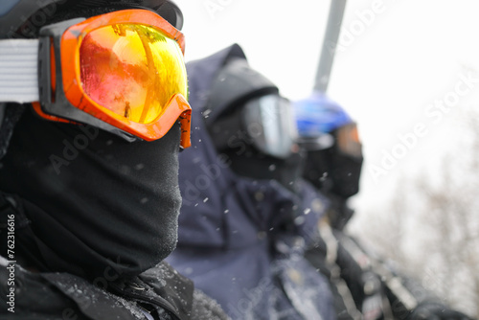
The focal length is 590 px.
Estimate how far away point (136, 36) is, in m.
0.519
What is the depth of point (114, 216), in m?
0.519
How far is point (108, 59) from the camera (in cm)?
49.9
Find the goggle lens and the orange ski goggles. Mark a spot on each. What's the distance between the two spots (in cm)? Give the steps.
Goggle lens: pixel (132, 70), depth ≈ 50.9 cm
Orange ski goggles: pixel (116, 75), depth ≈ 50.2 cm
Offset in the image plane ≈ 1.4 cm
Depth offset = 50.9 - 50.2 = 0.7 cm
Total distance = √(offset in the image plane² + depth offset²) = √(1.4² + 0.7²) = 1.6 cm
